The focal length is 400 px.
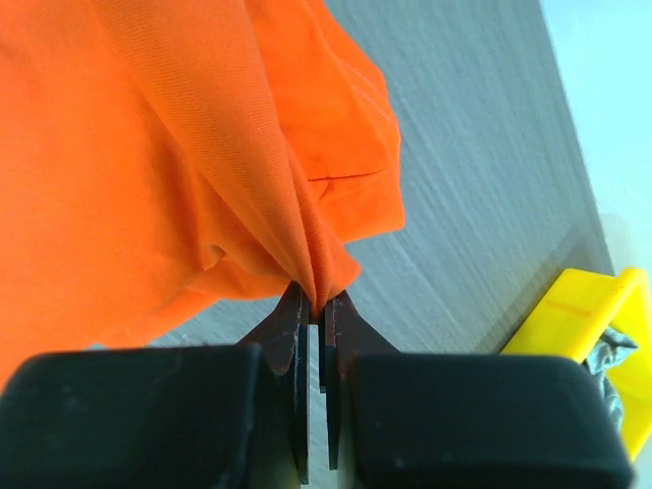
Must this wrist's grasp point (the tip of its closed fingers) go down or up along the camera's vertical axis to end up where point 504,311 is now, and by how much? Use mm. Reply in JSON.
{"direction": "down", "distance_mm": 41}

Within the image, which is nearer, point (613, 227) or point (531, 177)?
point (531, 177)

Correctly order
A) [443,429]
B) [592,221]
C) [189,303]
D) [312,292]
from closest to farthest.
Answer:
[443,429] → [312,292] → [189,303] → [592,221]

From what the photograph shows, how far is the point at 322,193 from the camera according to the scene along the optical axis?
203 mm

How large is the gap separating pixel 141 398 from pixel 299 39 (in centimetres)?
18.5

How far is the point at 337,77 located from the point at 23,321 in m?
0.164

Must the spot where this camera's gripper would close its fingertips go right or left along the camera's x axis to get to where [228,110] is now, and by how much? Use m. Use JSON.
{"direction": "left", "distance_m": 0.025}

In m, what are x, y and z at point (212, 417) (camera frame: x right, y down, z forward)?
(-0.011, 0.016, 0.036)

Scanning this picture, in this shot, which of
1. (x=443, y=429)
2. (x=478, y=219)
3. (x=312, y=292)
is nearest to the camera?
(x=443, y=429)

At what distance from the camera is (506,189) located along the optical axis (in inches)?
12.36

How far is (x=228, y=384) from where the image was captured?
0.130 feet

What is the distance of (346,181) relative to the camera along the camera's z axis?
0.681 ft

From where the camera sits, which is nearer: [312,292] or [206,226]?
[312,292]

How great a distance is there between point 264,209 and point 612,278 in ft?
1.152

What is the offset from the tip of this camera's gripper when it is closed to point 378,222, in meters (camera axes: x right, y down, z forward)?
(0.031, -0.030, 0.071)

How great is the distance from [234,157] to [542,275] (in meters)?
0.348

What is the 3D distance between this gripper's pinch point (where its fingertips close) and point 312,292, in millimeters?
30

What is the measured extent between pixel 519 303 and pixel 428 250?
137 mm

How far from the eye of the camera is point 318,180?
0.667 ft

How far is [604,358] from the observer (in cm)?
37.1

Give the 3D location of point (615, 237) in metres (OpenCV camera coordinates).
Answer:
(0.300, -0.007, 0.410)

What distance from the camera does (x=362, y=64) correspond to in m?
0.210

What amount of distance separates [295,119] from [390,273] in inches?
4.93

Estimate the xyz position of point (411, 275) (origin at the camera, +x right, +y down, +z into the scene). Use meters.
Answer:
(0.059, 0.022, 0.280)

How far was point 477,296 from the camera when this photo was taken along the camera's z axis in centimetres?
32.6

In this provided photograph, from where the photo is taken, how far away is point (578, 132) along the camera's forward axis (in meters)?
0.348
